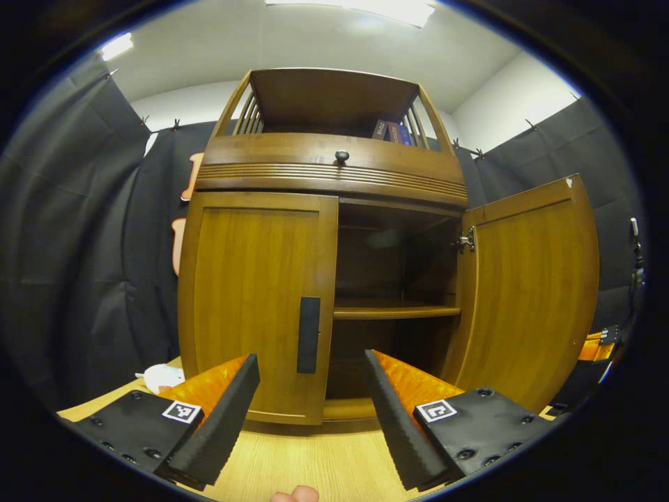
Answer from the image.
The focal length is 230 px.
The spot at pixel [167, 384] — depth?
35.8 cm
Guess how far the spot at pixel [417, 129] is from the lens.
64.8 cm
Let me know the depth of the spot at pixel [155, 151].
83.1 cm
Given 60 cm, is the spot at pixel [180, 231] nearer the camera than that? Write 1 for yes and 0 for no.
0
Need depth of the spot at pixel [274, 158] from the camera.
39.4 cm
